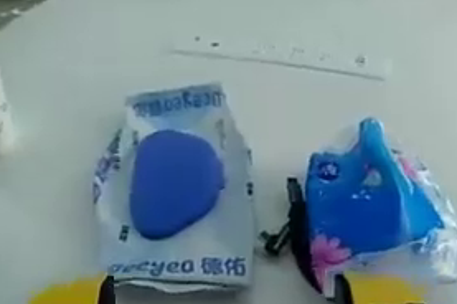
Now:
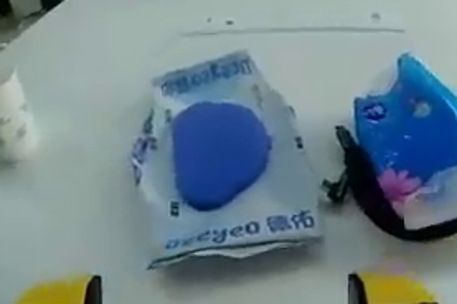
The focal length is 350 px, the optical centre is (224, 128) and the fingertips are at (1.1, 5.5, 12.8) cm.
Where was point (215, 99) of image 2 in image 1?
[181, 129]
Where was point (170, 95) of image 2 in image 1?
[142, 116]
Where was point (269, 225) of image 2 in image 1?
[203, 266]
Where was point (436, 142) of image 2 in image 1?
[375, 217]
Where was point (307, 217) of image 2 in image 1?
[240, 264]
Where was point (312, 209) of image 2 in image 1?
[247, 257]
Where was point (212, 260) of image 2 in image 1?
[146, 291]
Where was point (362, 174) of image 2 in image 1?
[300, 232]
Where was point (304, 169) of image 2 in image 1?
[248, 216]
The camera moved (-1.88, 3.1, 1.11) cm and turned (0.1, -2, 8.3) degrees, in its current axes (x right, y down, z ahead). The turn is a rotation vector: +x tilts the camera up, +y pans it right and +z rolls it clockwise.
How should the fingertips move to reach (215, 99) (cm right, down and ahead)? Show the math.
Match in image 1: (181, 129)
Lens distortion: small
Without the rotation = (181, 129) rotated by (-0.1, 2, -8.3) degrees = (194, 135)
Parallax in y = 135 - 99 = 36 px
Pixels from centre = 135 - 128 = 7 px
Depth = (focal length * move down - pixels from centre * move ahead) / parallax = (350 * 3.1 - 7 * 1.11) / 36 = (1085 - 7.77) / 36 = 1077.23 / 36 = 29.9 cm
Right of the camera = (x - centre x) * depth / focal length = (215 - 224) * 29.9 / 350 = -0.8 cm
Down from the camera = (y - centre y) * depth / focal length = (99 - 128) * 29.9 / 350 = -2.5 cm
From the fingertips = (right, down, depth) - fingertips = (-0.8, -2.5, 29.9) - (1.1, 5.5, 12.8) = (-1.9, -8.0, 17.1) cm
Is that point where the fingertips would close? no
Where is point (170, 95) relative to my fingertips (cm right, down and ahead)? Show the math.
Match in image 1: (142, 116)
Lens distortion: small
Without the rotation = (142, 116) rotated by (-0.1, 2, -8.3) degrees = (154, 128)
Parallax in y = 128 - 95 = 33 px
Pixels from centre = 128 - 128 = 0 px
Depth = (focal length * move down - pixels from centre * move ahead) / parallax = (350 * 3.1 - 0 * 1.11) / 33 = (1085 - 0) / 33 = 1085 / 33 = 32.9 cm
Right of the camera = (x - centre x) * depth / focal length = (170 - 224) * 32.9 / 350 = -5.1 cm
Down from the camera = (y - centre y) * depth / focal length = (95 - 128) * 32.9 / 350 = -3.1 cm
From the fingertips = (right, down, depth) - fingertips = (-5.1, -3.1, 32.9) - (1.1, 5.5, 12.8) = (-6.2, -8.6, 20.1) cm
Is that point where the fingertips would close? no
